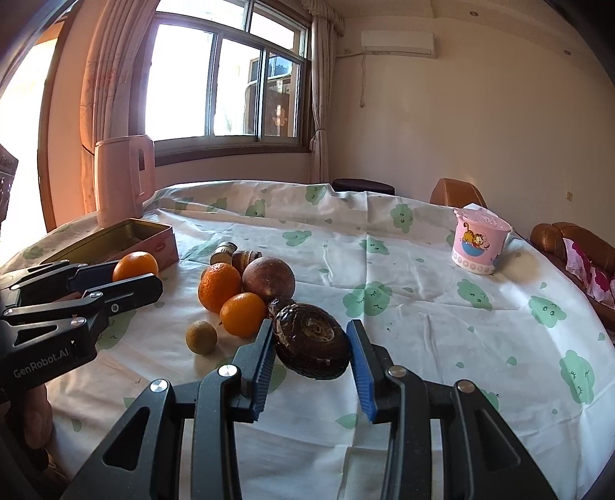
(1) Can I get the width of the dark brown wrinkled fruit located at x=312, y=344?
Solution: ~3.4 centimetres.
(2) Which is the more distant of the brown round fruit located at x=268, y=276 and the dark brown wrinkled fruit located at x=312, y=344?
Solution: The brown round fruit.
